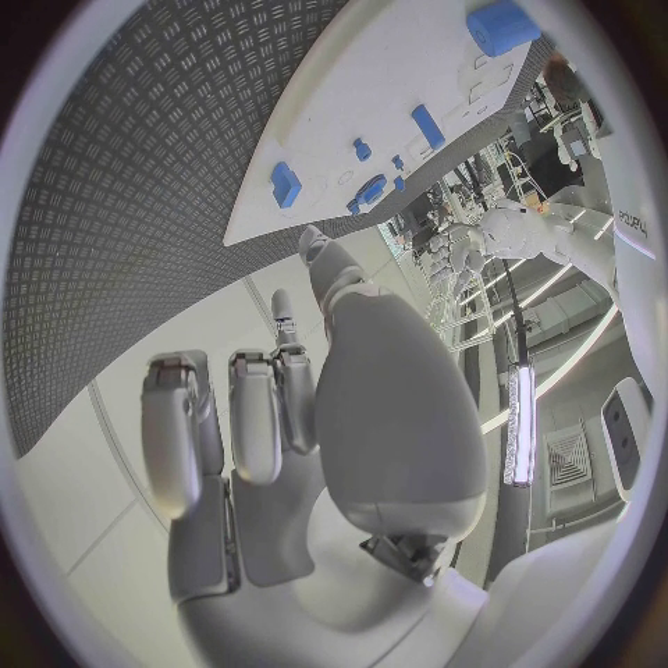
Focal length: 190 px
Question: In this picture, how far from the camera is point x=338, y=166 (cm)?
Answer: 17.3

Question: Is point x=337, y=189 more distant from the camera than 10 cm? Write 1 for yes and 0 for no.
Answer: 1

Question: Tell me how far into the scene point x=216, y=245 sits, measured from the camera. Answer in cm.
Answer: 17.6

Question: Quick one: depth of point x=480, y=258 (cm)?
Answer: 33.6

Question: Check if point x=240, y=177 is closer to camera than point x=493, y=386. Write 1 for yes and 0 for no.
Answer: 1

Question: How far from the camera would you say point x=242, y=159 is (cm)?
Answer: 10.8

